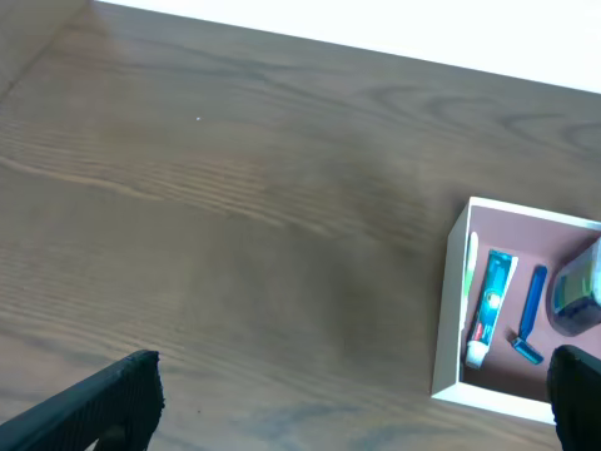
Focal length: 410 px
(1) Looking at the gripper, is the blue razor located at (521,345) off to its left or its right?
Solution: Pretty sure it's right.
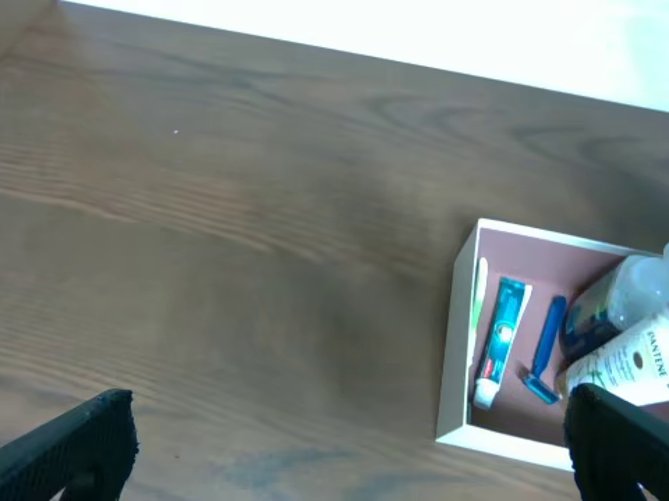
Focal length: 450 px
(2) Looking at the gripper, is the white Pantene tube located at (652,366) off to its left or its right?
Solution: Pretty sure it's right.
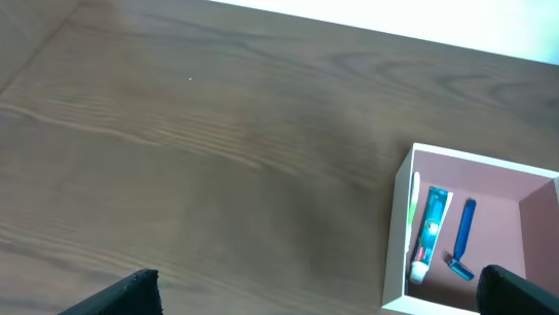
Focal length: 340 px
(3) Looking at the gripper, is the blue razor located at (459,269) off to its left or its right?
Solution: Pretty sure it's right.
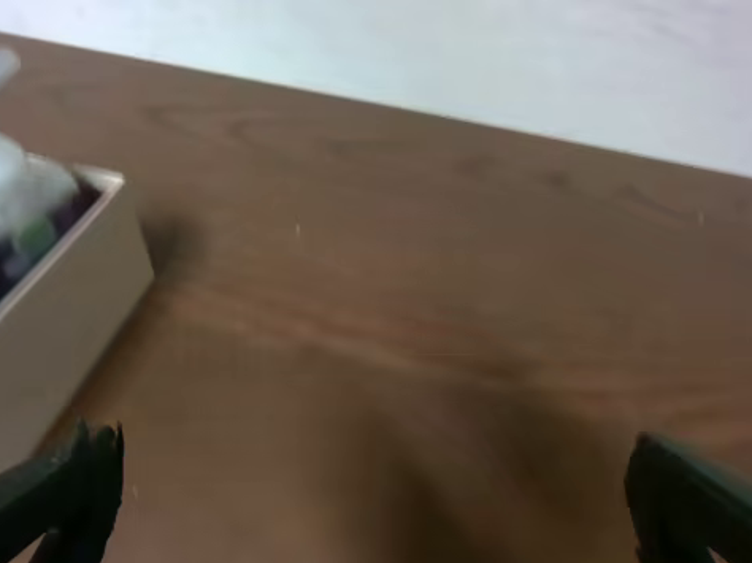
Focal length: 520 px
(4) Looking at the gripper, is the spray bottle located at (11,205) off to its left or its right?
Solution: Pretty sure it's left.
